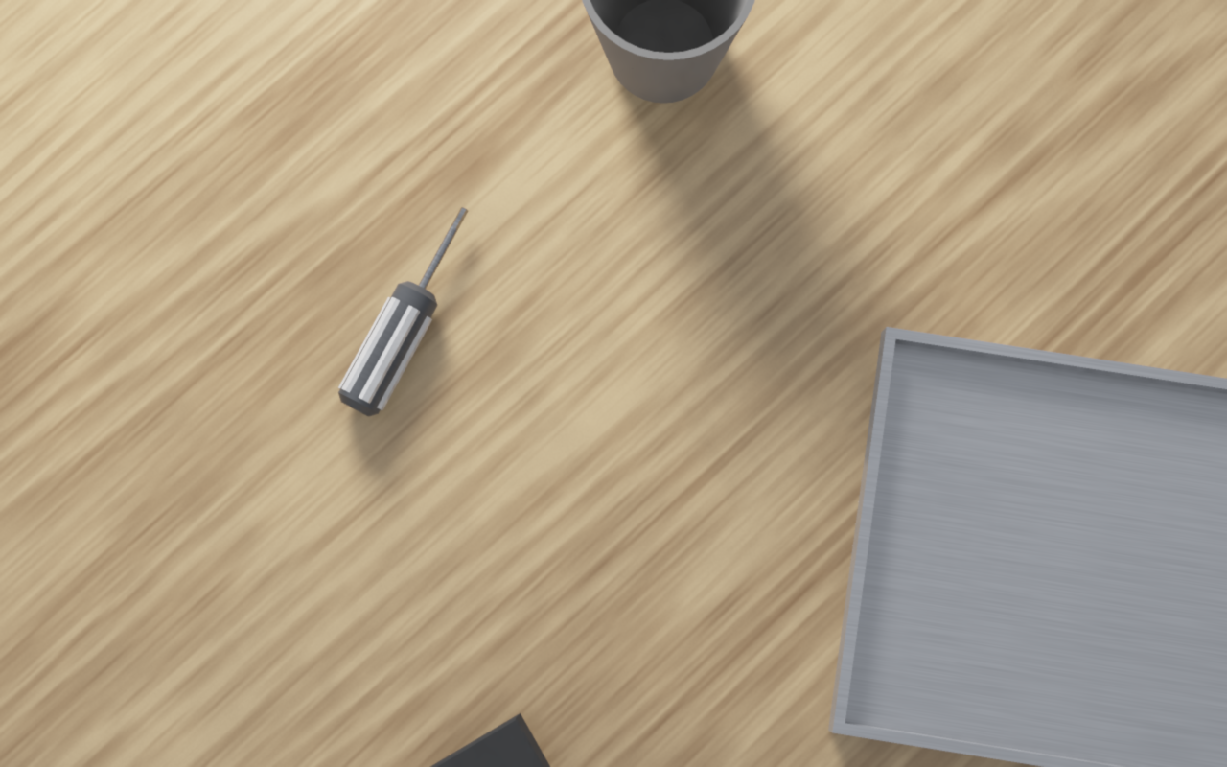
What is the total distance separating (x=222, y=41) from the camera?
0.69 m

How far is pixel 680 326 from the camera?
0.67 metres

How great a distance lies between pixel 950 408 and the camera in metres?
0.66

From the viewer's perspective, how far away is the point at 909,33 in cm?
68.6

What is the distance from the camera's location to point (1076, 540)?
2.131 ft

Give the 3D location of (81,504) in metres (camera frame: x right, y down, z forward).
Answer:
(-0.233, 0.053, 0.659)

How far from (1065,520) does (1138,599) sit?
0.04 m

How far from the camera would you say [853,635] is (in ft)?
2.08

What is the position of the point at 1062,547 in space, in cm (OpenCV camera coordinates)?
(19.4, 7.1, 64.9)

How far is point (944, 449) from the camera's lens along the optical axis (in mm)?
656

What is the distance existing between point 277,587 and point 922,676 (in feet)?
0.92

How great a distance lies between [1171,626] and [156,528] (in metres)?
0.44

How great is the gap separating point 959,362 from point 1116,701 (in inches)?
6.25

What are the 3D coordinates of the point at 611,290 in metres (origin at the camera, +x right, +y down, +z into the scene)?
(-0.001, -0.041, 0.670)

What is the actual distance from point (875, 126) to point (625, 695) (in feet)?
0.91

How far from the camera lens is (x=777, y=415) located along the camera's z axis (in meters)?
0.66

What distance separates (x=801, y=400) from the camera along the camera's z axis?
662 millimetres

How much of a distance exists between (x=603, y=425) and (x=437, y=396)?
0.07m
